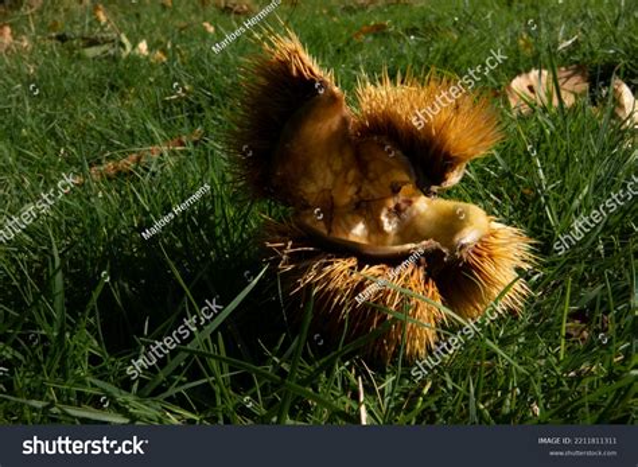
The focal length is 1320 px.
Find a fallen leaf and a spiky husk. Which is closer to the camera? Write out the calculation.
Fallen leaf: pixel (139, 158), depth: about 61.0 cm
Spiky husk: pixel (415, 279), depth: about 39.5 cm
Compare the depths: 39.5 < 61.0
Answer: spiky husk
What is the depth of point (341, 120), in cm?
41.9
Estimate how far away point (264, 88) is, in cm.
42.3
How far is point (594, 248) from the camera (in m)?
0.472
